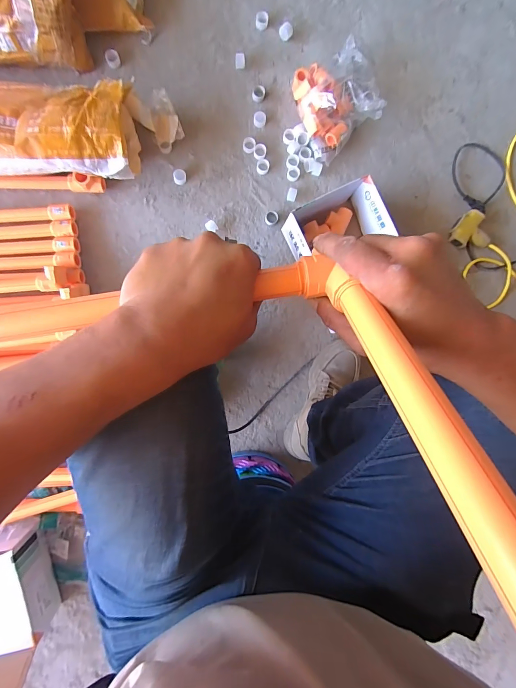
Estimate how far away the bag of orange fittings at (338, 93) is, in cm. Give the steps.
Opposite edges: (294, 71), (342, 148)
Actual span: about 20.0 cm
Span in the image = sqrt((342 - 294)^2 + (148 - 71)^2) = 91 px
Focal length: about 330 px
Depth = focal length * actual span / span in the image = 330 * 20.0 / 91 = 72.5 cm
